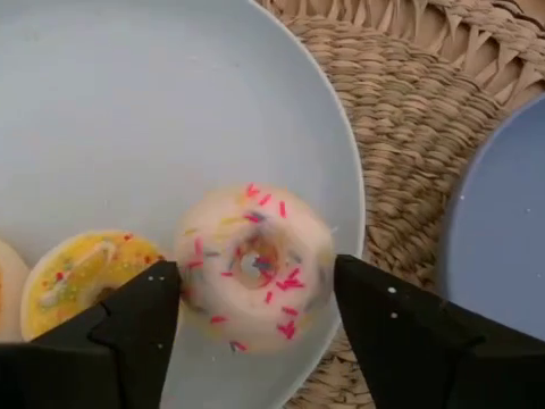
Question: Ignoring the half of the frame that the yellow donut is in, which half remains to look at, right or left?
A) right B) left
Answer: A) right

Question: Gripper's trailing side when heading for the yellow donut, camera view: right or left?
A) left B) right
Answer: B) right

